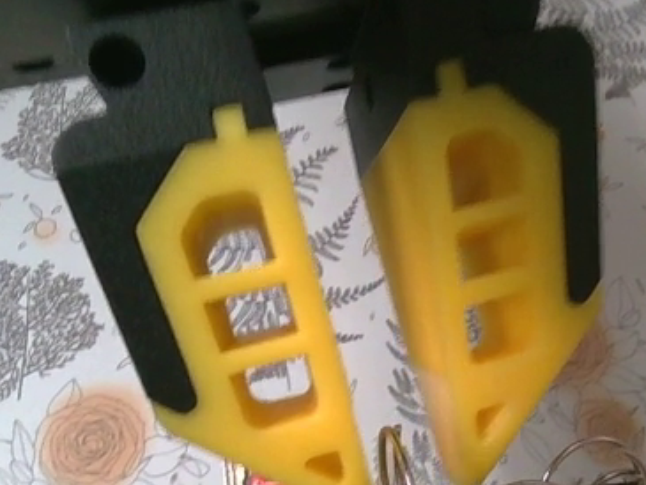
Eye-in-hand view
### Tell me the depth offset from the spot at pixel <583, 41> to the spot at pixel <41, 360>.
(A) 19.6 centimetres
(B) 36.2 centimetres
(A) 19.6 centimetres

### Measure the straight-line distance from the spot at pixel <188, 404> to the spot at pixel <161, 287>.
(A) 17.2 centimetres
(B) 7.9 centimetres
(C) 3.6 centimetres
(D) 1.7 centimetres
(D) 1.7 centimetres

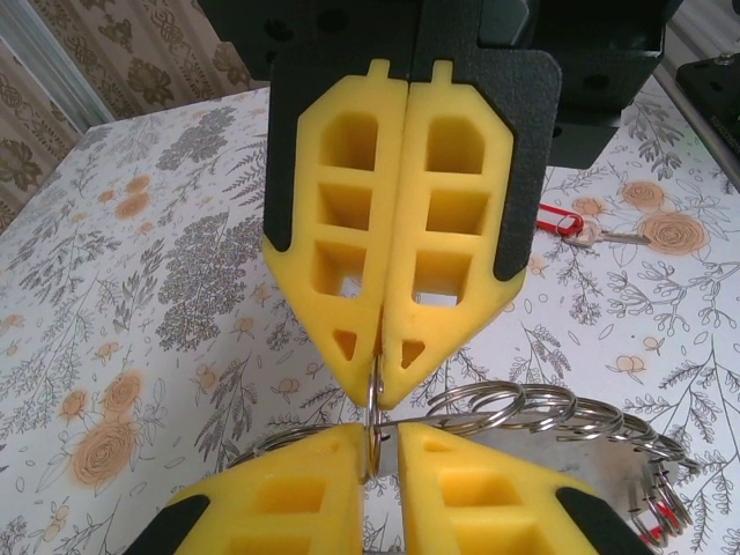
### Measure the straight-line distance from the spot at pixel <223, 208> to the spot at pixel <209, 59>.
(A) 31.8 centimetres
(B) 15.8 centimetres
(A) 31.8 centimetres

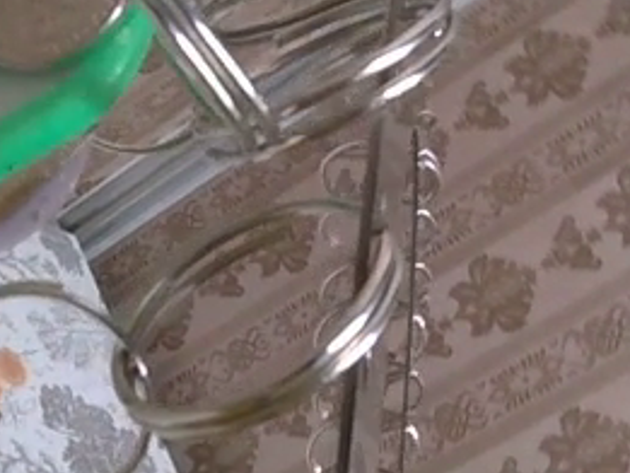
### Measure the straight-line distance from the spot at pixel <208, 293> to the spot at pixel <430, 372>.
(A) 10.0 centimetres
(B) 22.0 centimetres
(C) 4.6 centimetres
(B) 22.0 centimetres

